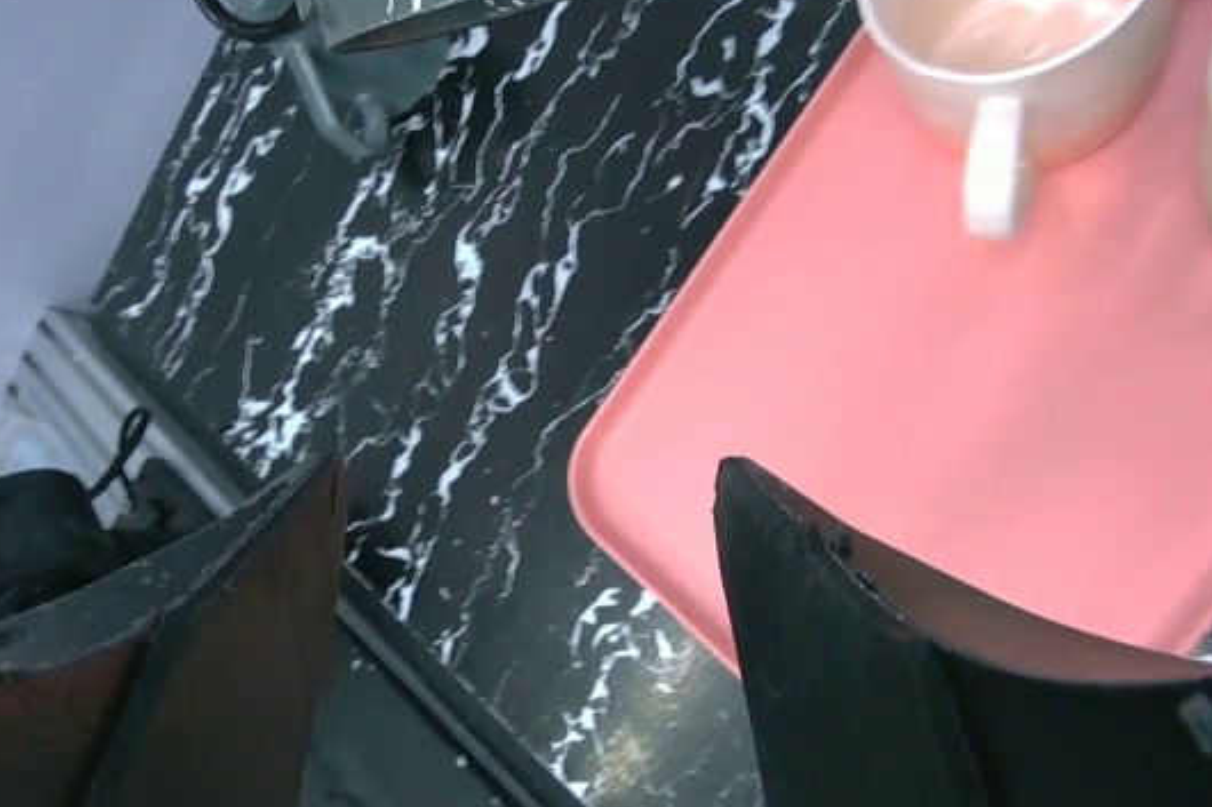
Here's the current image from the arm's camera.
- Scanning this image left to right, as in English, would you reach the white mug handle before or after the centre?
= after
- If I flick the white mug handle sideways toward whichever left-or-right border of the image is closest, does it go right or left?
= right
